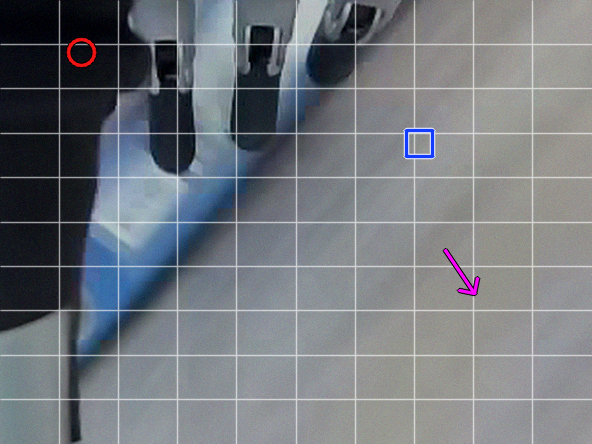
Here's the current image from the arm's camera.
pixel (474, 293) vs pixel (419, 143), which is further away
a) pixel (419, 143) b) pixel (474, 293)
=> a)
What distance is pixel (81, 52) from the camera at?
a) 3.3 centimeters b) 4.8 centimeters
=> b)
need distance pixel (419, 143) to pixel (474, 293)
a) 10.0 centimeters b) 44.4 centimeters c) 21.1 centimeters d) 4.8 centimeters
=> d)
